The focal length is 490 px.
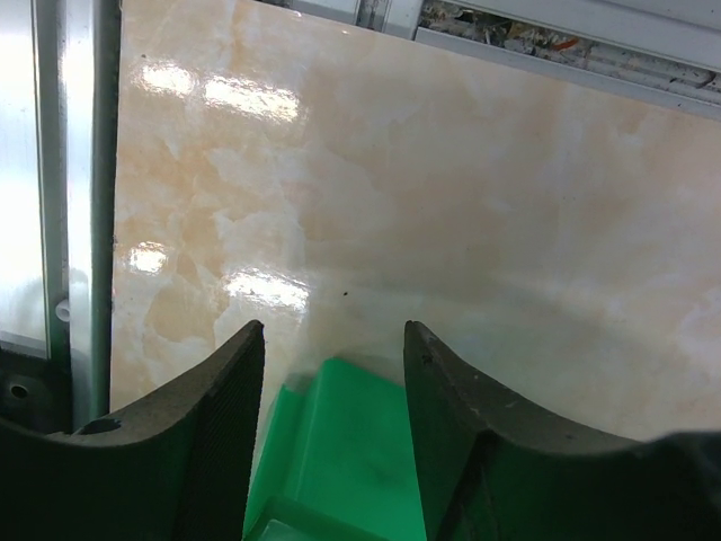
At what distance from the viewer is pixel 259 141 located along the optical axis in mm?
150

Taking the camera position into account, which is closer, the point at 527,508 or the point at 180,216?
the point at 527,508

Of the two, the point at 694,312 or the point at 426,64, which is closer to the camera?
the point at 426,64

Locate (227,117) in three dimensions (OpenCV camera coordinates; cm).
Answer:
(-4.1, -4.7, 14.7)

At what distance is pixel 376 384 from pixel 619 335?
0.09 metres

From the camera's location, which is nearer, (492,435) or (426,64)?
(492,435)

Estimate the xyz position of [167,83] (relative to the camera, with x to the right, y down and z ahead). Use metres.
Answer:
(-0.059, -0.057, 0.144)

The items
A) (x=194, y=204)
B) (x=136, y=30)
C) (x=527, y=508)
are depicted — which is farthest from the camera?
(x=194, y=204)

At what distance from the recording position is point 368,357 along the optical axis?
0.18 metres

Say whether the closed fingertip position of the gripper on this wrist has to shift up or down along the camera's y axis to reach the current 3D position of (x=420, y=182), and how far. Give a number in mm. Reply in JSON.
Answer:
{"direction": "up", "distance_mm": 47}

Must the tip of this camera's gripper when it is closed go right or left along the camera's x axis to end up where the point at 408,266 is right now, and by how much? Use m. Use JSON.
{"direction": "right", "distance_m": 0.024}

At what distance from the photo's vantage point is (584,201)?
0.15 meters

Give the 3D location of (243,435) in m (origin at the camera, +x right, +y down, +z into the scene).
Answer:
(-0.026, 0.037, 0.107)

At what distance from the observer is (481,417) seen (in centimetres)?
7.8

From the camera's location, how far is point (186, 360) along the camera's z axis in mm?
188

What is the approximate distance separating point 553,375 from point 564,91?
0.323 ft

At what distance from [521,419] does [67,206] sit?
0.526ft

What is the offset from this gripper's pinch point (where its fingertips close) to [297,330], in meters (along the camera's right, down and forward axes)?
(-0.015, 0.003, 0.030)

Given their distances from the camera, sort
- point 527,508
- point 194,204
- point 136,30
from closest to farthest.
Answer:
point 527,508 < point 136,30 < point 194,204

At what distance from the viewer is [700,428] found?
187 mm

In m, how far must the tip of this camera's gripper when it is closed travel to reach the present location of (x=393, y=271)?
0.03

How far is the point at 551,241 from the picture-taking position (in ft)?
0.52

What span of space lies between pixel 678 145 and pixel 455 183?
64 mm

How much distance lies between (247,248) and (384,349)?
0.06 metres

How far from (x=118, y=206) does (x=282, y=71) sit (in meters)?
0.07

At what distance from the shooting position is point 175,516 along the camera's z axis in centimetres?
6.2

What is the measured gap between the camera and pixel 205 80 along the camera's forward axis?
0.14 m
